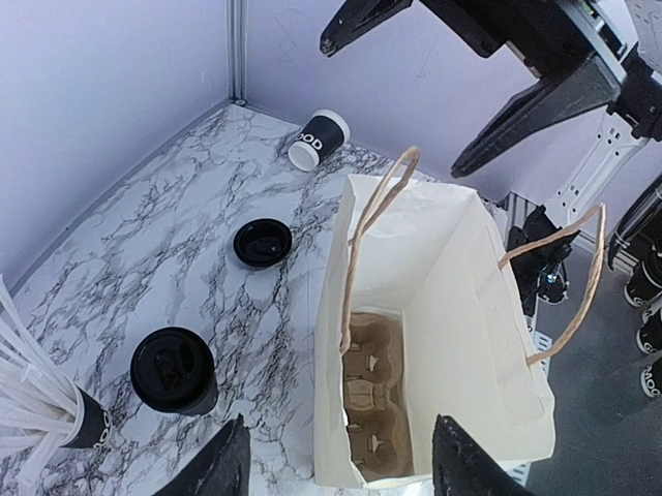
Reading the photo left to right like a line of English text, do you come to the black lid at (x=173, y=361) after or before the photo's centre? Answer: Before.
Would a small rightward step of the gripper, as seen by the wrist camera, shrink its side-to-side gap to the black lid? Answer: No.
